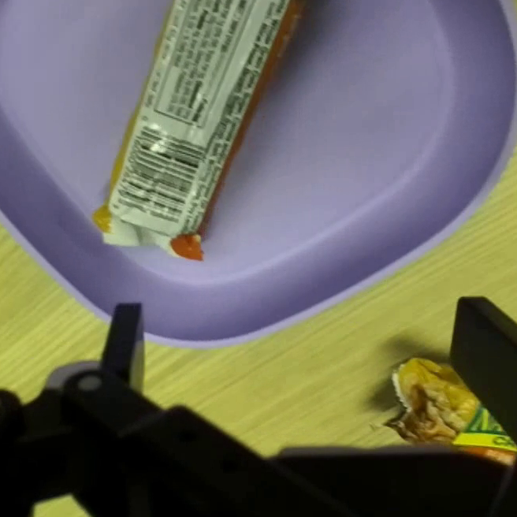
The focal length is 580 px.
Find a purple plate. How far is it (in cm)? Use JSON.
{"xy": [358, 138], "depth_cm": 22.4}
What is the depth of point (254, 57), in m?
0.186
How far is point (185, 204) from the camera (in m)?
0.214
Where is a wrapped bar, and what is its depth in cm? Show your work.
Pixel: (198, 114)
Edge pixels: (143, 89), (244, 126)
Size in the image = √((244 − 143)² + (126 − 89)²) = 108 px
True size ≈ 3.7 cm
Depth = focal length × true size / size in the image = 580 × 3.7 / 108 = 19.9 cm
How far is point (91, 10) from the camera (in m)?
0.215
